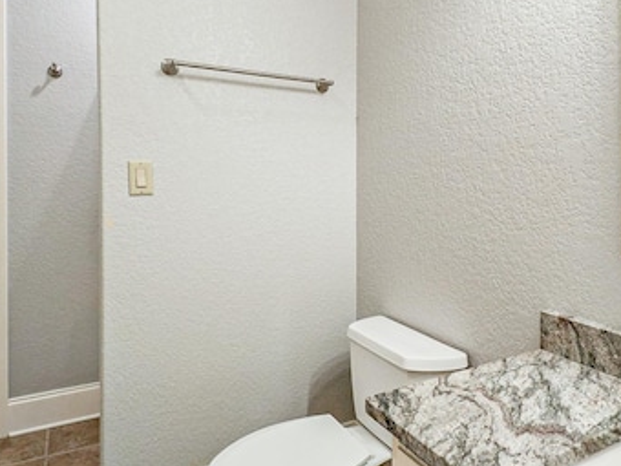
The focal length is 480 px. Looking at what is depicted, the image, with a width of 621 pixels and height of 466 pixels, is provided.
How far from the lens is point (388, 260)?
172 centimetres

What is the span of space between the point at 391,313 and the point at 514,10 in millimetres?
1010

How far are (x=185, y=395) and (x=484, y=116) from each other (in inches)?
51.8

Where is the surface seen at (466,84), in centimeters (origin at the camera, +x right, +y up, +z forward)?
(45, 42, 135)

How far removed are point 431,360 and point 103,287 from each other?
3.36ft

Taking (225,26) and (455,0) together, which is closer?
(455,0)

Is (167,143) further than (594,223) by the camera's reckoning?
Yes

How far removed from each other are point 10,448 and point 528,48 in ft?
8.38

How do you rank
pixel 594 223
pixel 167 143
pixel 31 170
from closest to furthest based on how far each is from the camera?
pixel 594 223 < pixel 167 143 < pixel 31 170

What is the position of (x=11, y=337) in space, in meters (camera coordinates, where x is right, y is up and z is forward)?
(-1.38, -0.49, 2.29)

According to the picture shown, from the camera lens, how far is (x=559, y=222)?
1.09 metres

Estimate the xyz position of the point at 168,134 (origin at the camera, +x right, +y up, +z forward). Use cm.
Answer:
(-46, 32, 161)

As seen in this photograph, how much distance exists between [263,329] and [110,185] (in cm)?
72

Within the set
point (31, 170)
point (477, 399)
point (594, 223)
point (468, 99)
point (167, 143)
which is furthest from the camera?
point (31, 170)

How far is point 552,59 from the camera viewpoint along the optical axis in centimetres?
110

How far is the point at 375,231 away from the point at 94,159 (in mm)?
1487

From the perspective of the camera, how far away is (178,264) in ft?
5.36

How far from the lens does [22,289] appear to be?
2.31 meters

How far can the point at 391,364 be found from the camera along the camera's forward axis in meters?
1.38

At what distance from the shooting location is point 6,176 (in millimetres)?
2229

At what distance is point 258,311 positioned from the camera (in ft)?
5.80

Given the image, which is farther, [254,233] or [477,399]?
[254,233]

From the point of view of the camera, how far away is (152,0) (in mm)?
1571
